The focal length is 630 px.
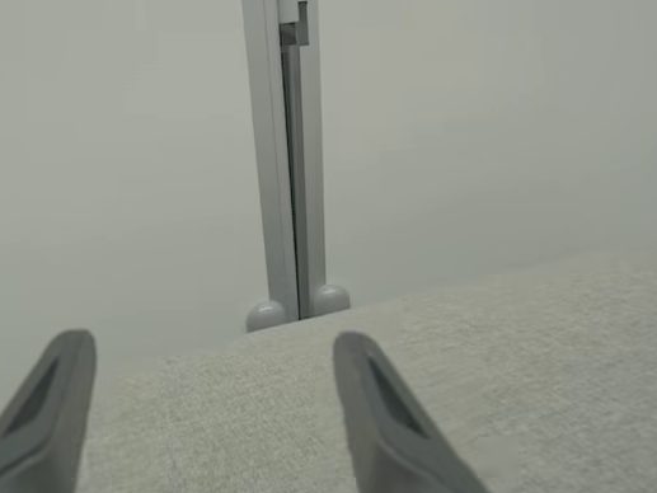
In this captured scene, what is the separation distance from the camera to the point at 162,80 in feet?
1.60

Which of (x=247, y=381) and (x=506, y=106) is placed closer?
(x=247, y=381)

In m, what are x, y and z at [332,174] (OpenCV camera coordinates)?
(0.002, -0.064, 0.585)

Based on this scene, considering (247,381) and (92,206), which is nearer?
(247,381)

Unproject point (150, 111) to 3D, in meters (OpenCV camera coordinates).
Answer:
(-0.141, -0.108, 0.492)

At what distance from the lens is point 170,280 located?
538 mm

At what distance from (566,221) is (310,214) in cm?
30.0

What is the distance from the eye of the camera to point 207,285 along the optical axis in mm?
555

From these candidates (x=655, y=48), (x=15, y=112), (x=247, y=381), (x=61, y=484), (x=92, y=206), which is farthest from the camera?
(x=655, y=48)

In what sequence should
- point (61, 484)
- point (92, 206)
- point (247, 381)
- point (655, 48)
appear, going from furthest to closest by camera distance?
1. point (655, 48)
2. point (92, 206)
3. point (247, 381)
4. point (61, 484)

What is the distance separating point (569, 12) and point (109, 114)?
0.44 m

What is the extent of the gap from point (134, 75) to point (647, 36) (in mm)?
515

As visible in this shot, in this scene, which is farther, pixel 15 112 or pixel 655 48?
pixel 655 48

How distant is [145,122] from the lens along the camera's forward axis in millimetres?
492

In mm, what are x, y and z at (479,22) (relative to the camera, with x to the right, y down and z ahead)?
(132, -199, 602)

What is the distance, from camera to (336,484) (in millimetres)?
194

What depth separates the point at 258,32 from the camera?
52.0cm

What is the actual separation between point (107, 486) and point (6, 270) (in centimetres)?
33.6

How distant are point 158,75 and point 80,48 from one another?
61mm

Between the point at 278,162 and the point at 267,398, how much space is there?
13.29 inches

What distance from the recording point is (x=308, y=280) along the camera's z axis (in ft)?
1.99

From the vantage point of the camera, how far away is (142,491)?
0.647 ft

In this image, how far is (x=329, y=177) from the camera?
58.4 cm
